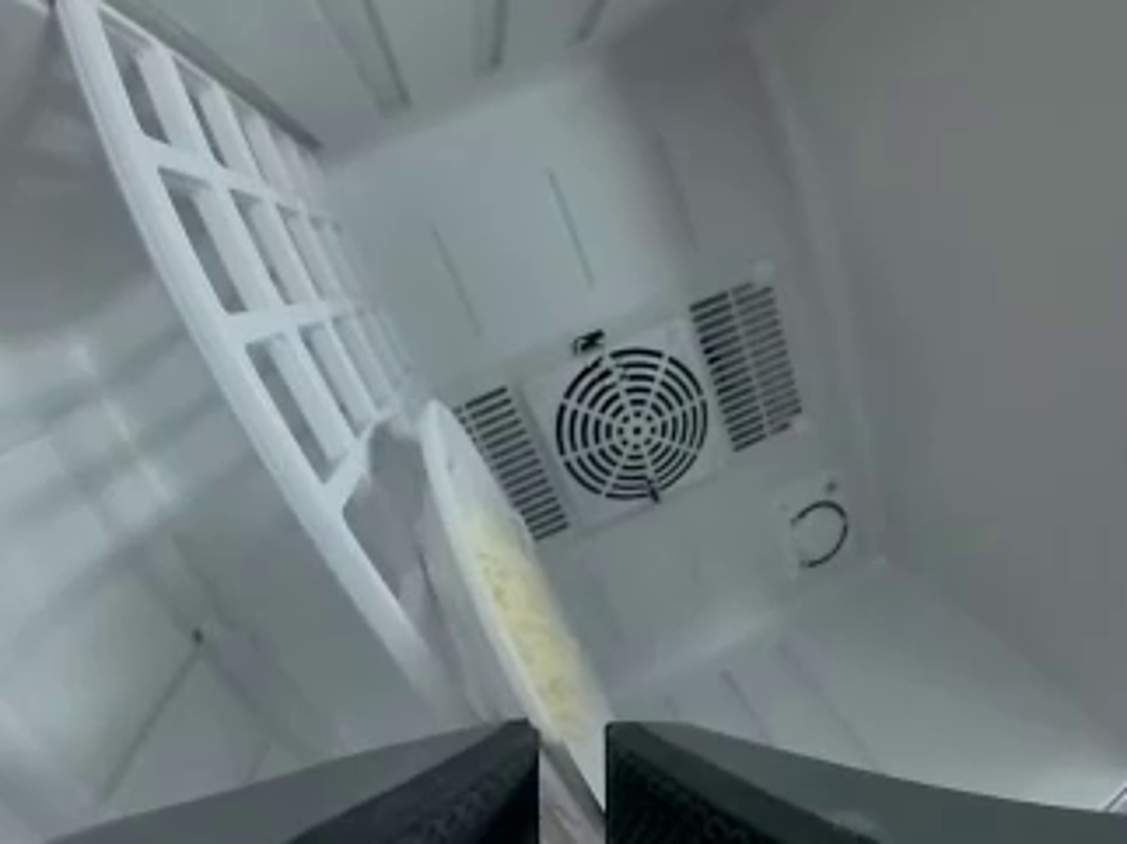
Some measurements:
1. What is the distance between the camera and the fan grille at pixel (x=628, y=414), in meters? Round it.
0.26 meters
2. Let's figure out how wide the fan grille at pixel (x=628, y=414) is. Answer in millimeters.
82 millimeters
